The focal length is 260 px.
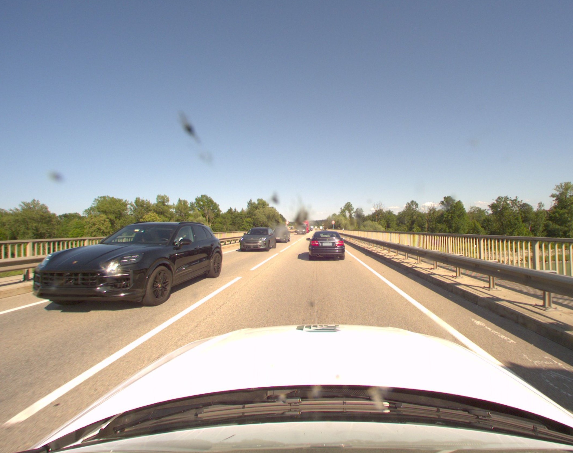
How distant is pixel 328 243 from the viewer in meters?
11.2

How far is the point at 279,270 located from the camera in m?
9.67

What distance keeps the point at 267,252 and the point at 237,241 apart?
12.2 meters

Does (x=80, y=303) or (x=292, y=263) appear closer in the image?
(x=80, y=303)

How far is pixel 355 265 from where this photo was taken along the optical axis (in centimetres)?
1049

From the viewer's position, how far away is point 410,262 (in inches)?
379

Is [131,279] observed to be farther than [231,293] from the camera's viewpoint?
No

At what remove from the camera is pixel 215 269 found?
8.37 metres

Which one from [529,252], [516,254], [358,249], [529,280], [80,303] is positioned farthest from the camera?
[358,249]

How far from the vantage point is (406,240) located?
1355cm

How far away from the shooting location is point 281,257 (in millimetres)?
14503

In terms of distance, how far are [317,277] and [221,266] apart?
3.16 m

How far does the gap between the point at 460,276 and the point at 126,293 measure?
24.8ft

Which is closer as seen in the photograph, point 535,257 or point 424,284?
point 535,257

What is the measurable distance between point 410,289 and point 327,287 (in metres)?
2.08

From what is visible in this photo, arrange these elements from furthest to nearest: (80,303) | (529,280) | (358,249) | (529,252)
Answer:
(358,249) → (529,252) → (80,303) → (529,280)

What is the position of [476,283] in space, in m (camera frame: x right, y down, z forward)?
(4.56, 1.35, 5.85)

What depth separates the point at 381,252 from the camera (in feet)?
46.0

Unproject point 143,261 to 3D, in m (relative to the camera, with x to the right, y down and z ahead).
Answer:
(-2.73, 0.66, 5.39)

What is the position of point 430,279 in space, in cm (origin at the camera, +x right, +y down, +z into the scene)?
(399, 147, 689)

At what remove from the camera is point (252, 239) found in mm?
17143

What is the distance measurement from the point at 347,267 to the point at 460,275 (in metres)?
4.14

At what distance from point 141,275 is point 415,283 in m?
6.46
